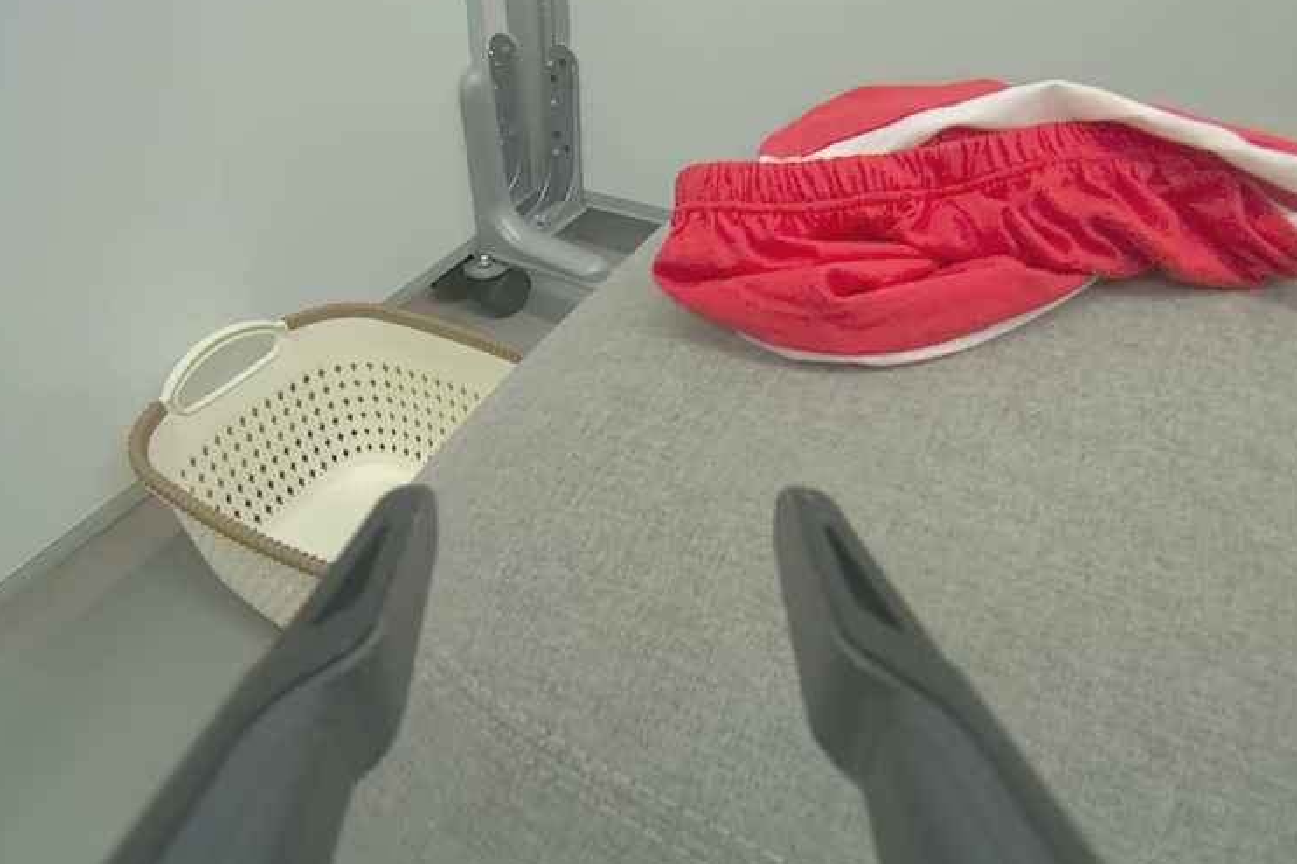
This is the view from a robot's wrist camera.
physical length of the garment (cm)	21.0
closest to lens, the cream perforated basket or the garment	garment
